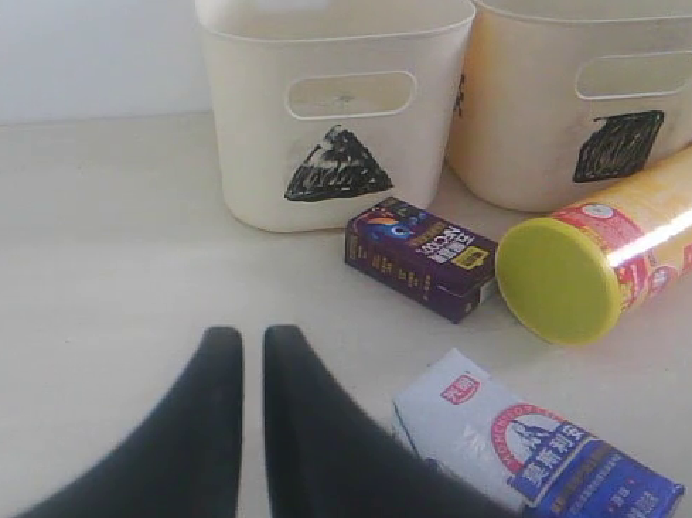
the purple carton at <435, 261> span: 9.3 cm
